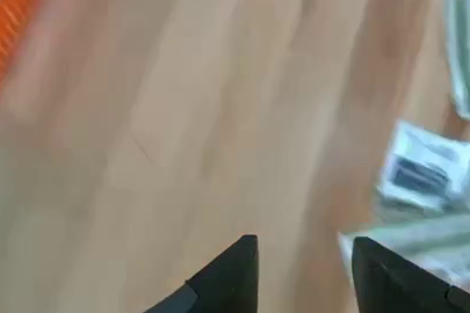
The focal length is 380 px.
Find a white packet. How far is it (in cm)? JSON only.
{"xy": [428, 167], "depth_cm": 23.9}
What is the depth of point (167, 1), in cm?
25.8
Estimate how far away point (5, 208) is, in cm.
23.0
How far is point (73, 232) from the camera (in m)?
0.23
